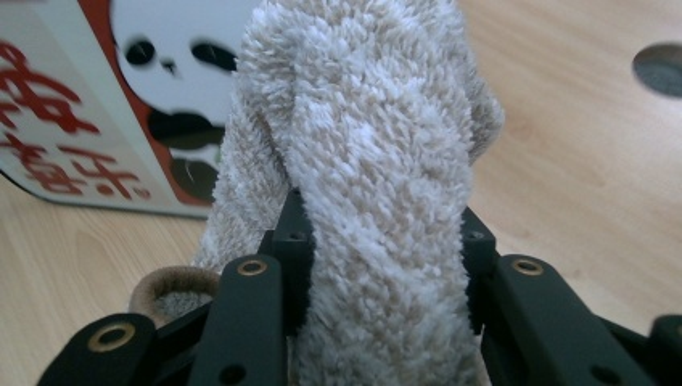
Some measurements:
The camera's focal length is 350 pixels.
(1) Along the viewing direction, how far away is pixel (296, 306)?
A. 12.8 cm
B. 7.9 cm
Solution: B. 7.9 cm
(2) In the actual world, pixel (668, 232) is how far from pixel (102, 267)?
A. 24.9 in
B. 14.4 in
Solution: B. 14.4 in
